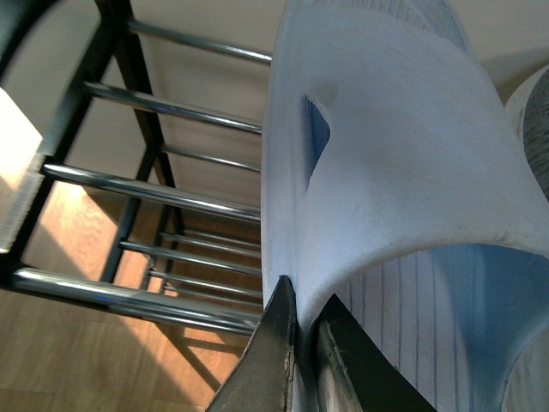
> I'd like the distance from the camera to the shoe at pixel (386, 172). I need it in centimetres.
The depth is 8.0 cm.
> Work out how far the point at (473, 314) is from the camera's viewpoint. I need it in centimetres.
I'd say 13.7 cm.
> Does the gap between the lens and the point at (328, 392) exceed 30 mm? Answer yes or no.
Yes
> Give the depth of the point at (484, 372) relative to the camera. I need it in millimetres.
Somewhere near 130 mm.
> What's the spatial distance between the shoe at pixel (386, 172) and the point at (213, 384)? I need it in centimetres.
I get 66.8 cm.
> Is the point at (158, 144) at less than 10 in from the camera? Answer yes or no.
No
